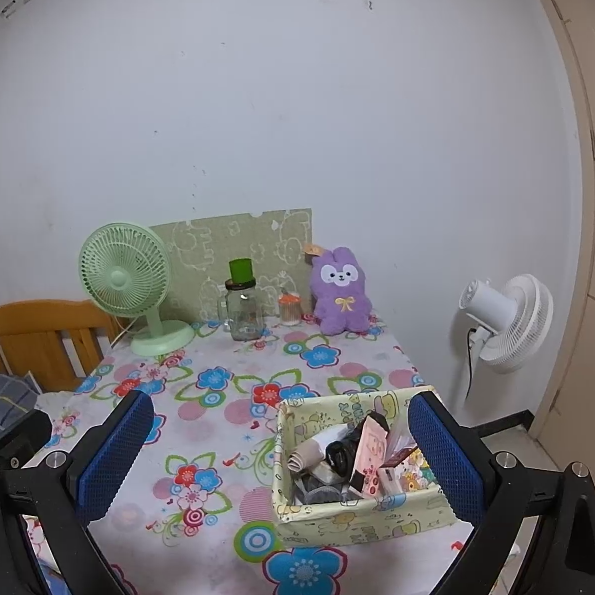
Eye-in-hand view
In the camera's view, should the gripper head left or right to get from the green desk fan located at (125, 268) to the green lid located at (239, 266)?
[A] right
[B] left
=> A
If this image were projected onto a see-through screen, is the white fan located at (514, 318) on the right or left for viewers behind the screen?
[A] left
[B] right
=> A
If the image is cropped to the columns between its left edge and the purple plush rabbit located at (336, 280)'s center, is the green desk fan located at (125, 268)'s center inside the crop?
[A] yes
[B] no
=> A
From the viewpoint of someone facing the lens, which side is the green lid located at (239, 266) on when compared to the purple plush rabbit located at (336, 280), right or left?
[A] right
[B] left
=> A
